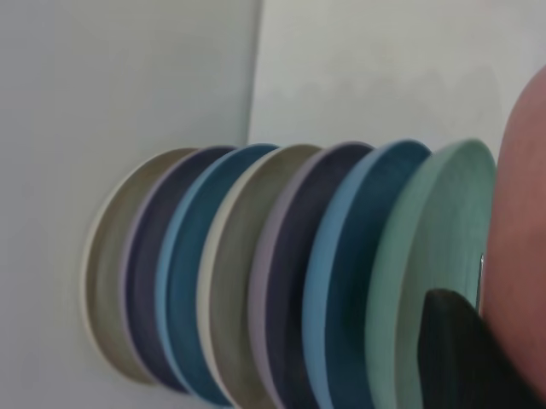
> What's the camera's distance to the spot at pixel (138, 93)?
It's roughly 47.7 centimetres from the lens.
> Which one is more in the foreground, the spot at pixel (299, 212) or the spot at pixel (16, 61)?
The spot at pixel (299, 212) is nearer.
> What distance is the spot at pixel (190, 203) from the camera at?
Somewhere near 33.2 centimetres.
> Quick check: how far is the spot at pixel (349, 116) from the spot at pixel (9, 146)?
Somewhere around 28.9 centimetres.
